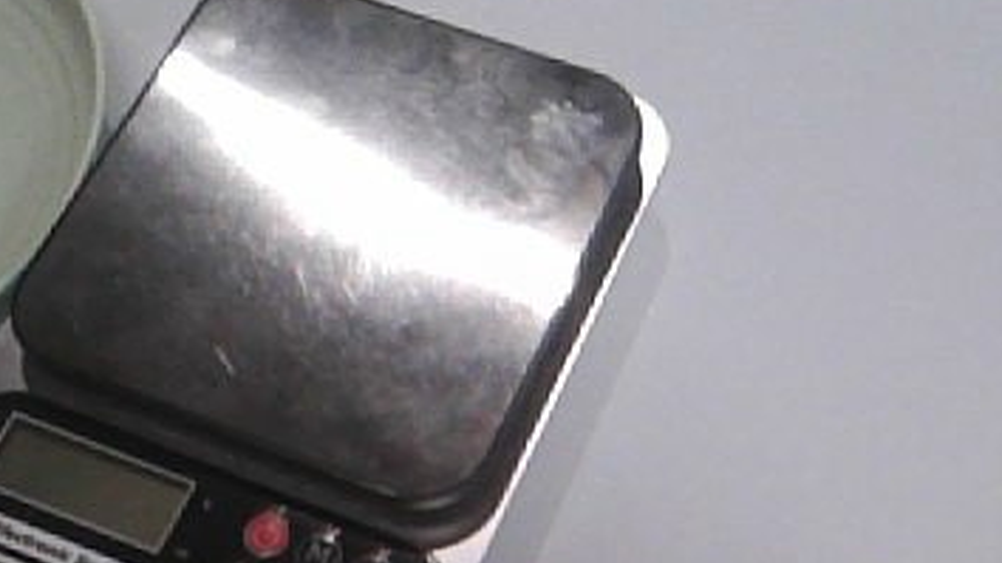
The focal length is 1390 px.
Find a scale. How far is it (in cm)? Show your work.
Position in the image: (301, 315)
Edge pixels: (61, 222), (533, 441)
Size in pixels = sqrt((533 - 61)**2 + (441 - 222)**2) = 520 px
True size ~ 14.2 cm
Distance from the camera = focal length * true size / size in pixels = 1390 * 14.2 / 520 = 38.0 cm
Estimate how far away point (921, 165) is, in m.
0.430
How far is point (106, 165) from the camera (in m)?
0.387
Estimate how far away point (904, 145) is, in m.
0.434
